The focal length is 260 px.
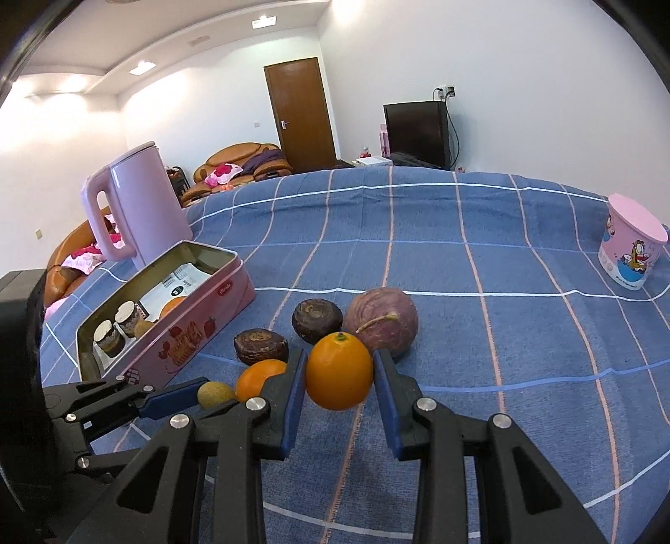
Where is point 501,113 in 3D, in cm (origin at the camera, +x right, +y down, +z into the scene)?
(81.7, -86.8, 85.9)

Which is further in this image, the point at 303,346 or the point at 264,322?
the point at 264,322

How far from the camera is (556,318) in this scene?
0.514 feet

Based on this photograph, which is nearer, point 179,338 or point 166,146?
point 179,338

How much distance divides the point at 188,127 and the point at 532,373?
182.64 inches

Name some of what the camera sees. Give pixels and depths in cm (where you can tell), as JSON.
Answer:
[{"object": "pink kettle", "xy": [134, 209], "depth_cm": 31.5}, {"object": "pink cartoon cup", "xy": [630, 247]}]

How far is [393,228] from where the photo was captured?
1.007 feet

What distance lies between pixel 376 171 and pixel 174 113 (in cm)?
448.4

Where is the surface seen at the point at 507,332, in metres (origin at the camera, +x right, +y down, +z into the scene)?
(0.129, 0.034, 0.163)

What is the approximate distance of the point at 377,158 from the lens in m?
2.042

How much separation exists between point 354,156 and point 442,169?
2301mm

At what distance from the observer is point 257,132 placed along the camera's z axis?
3414mm

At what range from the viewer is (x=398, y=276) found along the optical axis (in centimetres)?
24.1

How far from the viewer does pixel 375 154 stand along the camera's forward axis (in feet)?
8.601

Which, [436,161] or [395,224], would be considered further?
[436,161]

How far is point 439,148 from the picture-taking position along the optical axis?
1.298 m

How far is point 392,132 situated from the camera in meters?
1.736

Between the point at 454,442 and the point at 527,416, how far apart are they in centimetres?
10.6
